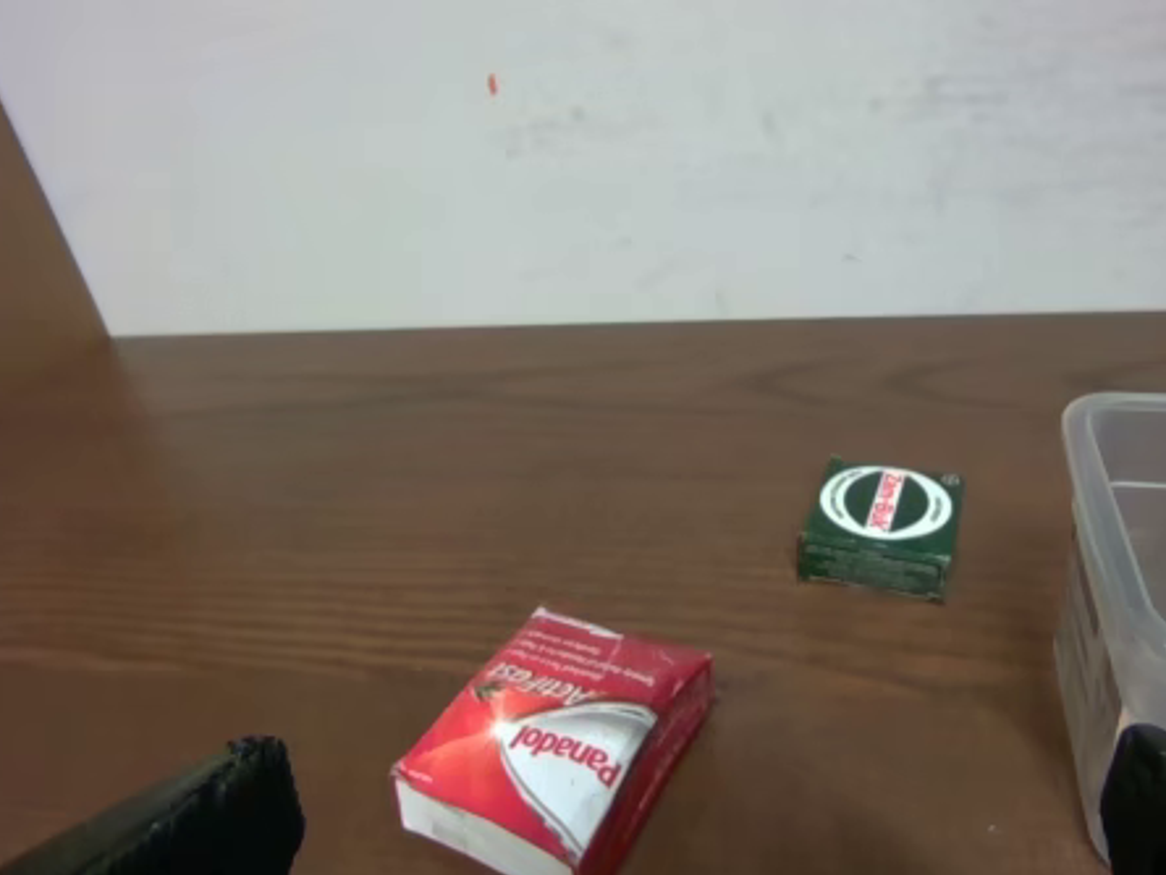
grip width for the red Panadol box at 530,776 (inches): 3
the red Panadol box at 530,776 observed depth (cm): 25
